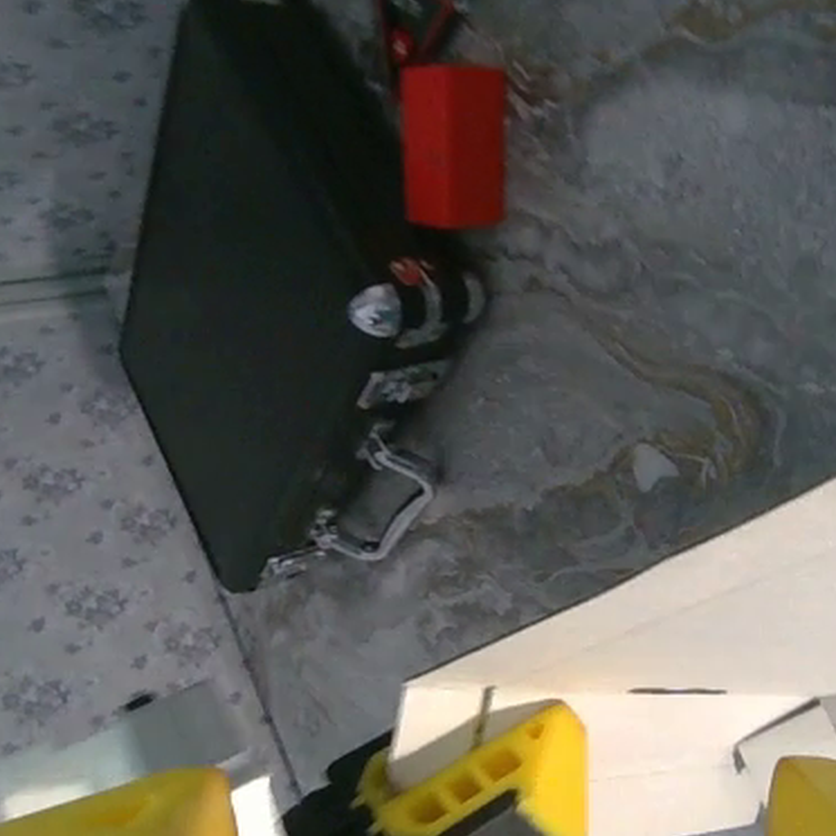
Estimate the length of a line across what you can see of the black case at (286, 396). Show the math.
Real size ~ 30.5 cm
Edges: (252, 584), (349, 56)
Size in the image = sqrt((349 - 252)**2 + (584 - 56)**2) = 537 px
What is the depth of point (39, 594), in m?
0.727
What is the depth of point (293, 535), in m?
0.508
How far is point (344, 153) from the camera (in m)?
0.378
